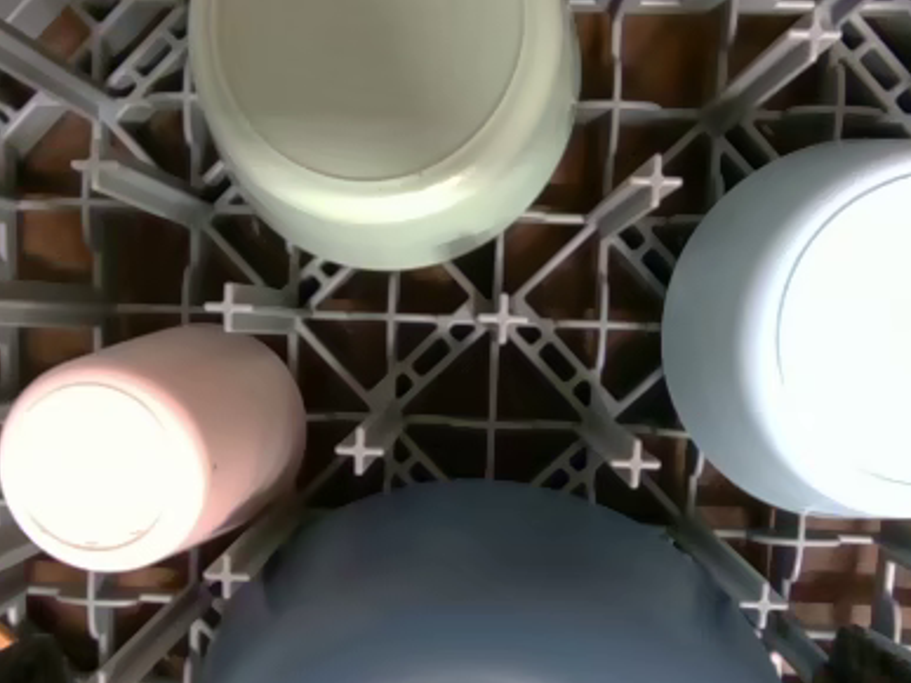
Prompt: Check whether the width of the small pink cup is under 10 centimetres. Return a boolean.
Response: true

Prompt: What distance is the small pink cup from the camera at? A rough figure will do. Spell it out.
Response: nineteen centimetres

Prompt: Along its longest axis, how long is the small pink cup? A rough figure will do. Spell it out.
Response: ten centimetres

